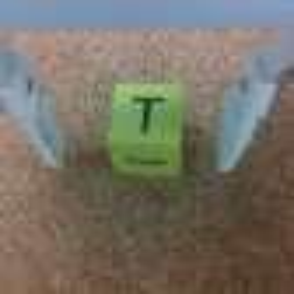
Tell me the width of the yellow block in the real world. 3.2 centimeters
